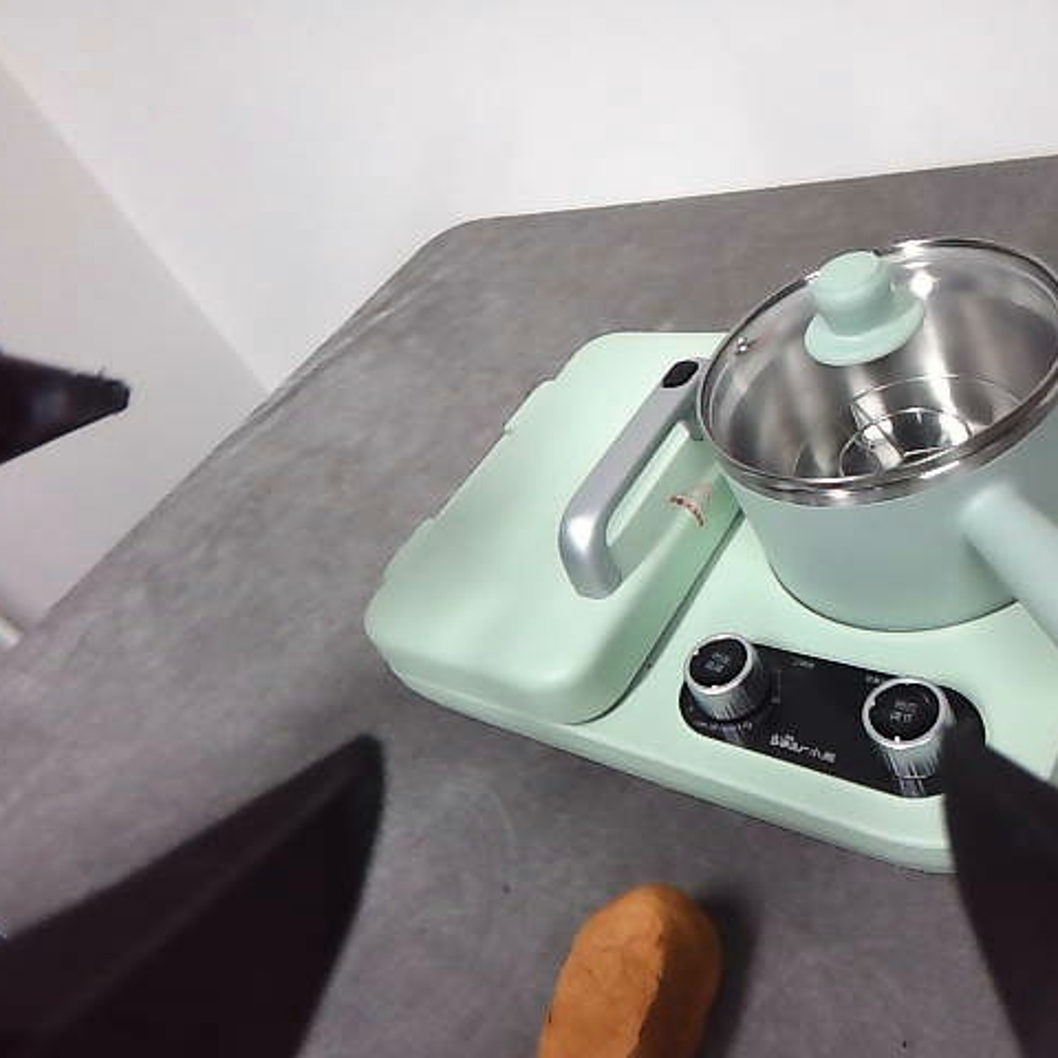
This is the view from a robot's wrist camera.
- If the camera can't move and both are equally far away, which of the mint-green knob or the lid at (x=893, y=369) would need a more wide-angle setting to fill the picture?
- The lid
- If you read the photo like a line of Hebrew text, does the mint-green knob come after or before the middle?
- Before
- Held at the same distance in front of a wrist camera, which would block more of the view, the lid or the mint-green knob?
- The lid
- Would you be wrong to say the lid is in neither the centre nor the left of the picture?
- No
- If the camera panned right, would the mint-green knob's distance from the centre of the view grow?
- No
